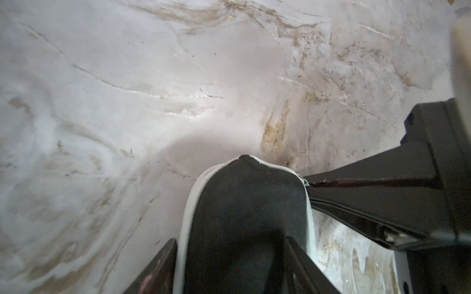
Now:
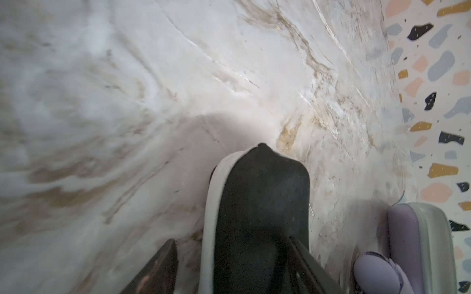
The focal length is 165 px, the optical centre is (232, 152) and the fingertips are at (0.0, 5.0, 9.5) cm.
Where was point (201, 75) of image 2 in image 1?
[152, 119]
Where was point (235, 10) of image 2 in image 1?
[171, 30]
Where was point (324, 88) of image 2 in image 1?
[312, 53]
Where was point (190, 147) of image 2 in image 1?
[161, 195]
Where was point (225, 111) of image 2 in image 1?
[188, 142]
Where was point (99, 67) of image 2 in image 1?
[55, 161]
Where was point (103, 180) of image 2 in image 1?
[87, 257]
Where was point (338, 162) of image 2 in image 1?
[357, 130]
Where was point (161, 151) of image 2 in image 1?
[132, 210]
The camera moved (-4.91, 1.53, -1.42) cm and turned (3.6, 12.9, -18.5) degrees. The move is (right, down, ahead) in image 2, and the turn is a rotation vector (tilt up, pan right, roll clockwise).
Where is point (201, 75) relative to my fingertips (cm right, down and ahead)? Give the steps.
Same point in image 1: (152, 119)
Lens distortion: small
With the camera's turn undone = (152, 119) rotated by (-3.6, -12.9, 18.5) degrees = (118, 93)
Parallax in x = 118 − 201 = -83 px
Pixels from centre = 118 − 232 = -114 px
Depth = (focal length × move right − pixels from centre × move ahead) / parallax = (165 × (-4.91) − (-114) × (-1.42)) / (-83) = (-810.15 − 161.88) / (-83) = -972.03 / (-83) = 11.7 cm
Right of the camera ≈ -2.2 cm
Down from the camera ≈ -5.1 cm
Offset = (right, down, depth) − fingertips = (-2.2, -5.1, 11.7) − (0.0, 5.0, 9.5) = (-2.2, -10.1, 2.2) cm
Between the fingers? no
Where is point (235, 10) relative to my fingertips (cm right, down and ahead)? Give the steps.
Same point in image 1: (171, 30)
Lens distortion: small
With the camera's turn undone = (171, 30) rotated by (-3.6, -12.9, 18.5) degrees = (173, 17)
Parallax in x = 173 − 235 = -62 px
Pixels from centre = 173 − 232 = -59 px
Depth = (focal length × move right − pixels from centre × move ahead) / parallax = (165 × (-4.91) − (-59) × (-1.42)) / (-62) = (-810.15 − 83.78) / (-62) = -893.93 / (-62) = 14.4 cm
Right of the camera ≈ 0.3 cm
Down from the camera ≈ -11.7 cm
Offset = (right, down, depth) − fingertips = (0.3, -11.7, 14.4) − (0.0, 5.0, 9.5) = (0.3, -16.7, 4.9) cm
Between the fingers? no
